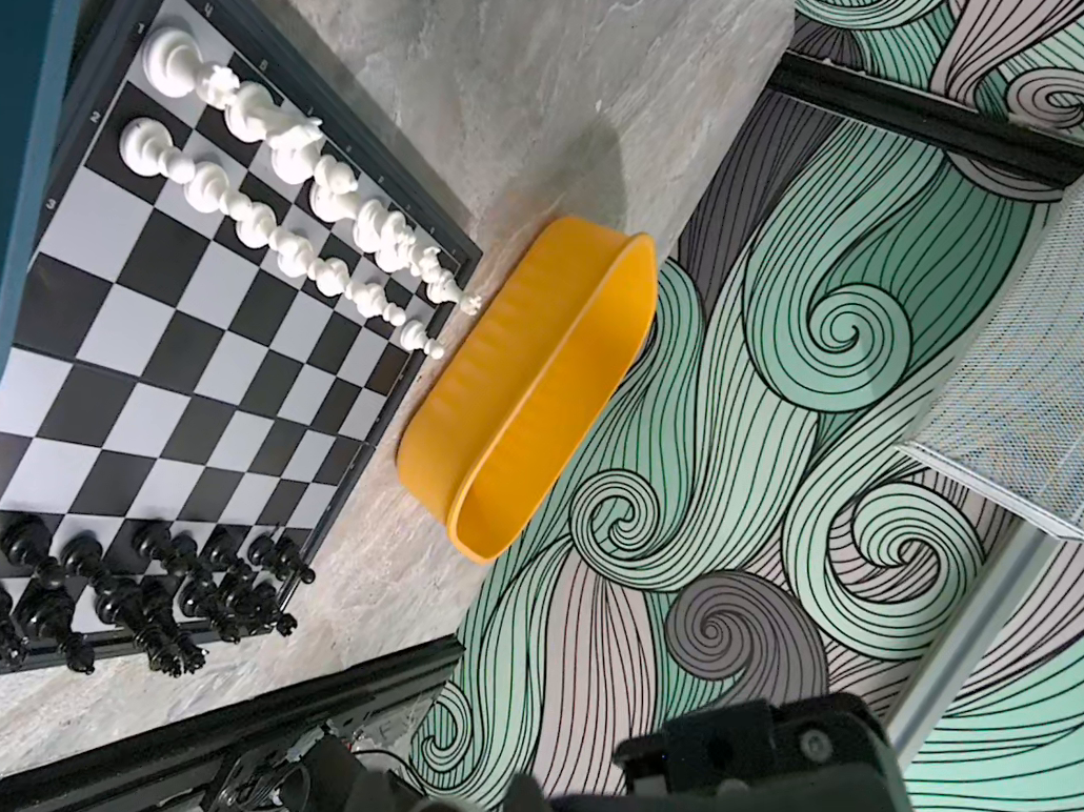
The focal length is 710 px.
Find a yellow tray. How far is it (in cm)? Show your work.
Pixel: (503, 420)
Opposite edges: (438, 517), (627, 236)
Size in pixels = sqrt((627 - 438)^2 + (517 - 236)^2) = 339 px
Real size: about 21.4 cm
Distance = focal length * real size / size in pixels = 710 * 21.4 / 339 = 44.8 cm
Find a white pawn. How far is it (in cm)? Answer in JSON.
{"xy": [146, 139], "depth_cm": 21.4}
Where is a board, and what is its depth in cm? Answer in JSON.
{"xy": [202, 389], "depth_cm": 29.1}
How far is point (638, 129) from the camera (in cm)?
56.1
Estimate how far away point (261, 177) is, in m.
0.265
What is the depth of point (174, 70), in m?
0.209
